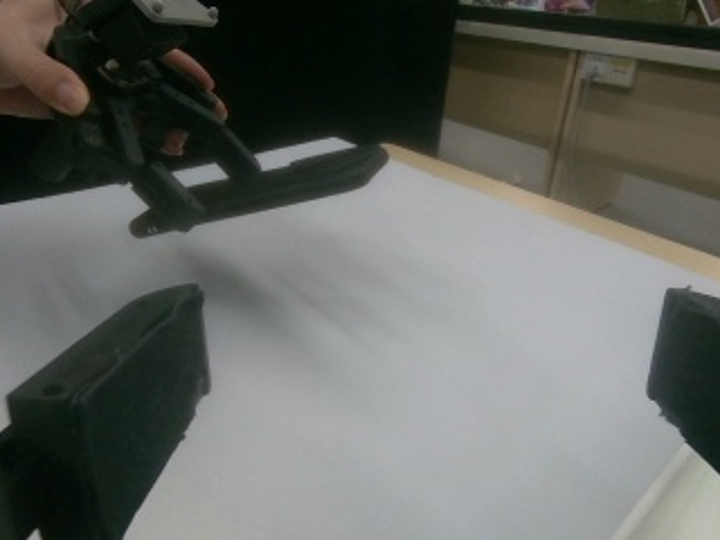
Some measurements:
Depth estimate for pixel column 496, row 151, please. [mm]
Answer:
Around 2180 mm.
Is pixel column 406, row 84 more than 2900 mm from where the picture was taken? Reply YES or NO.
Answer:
NO
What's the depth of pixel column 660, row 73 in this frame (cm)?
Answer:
Its depth is about 140.0 cm.
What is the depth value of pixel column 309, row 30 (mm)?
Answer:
Around 1363 mm.
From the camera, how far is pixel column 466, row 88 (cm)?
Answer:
I'd estimate 193.0 cm.
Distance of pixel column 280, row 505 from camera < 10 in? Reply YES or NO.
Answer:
YES
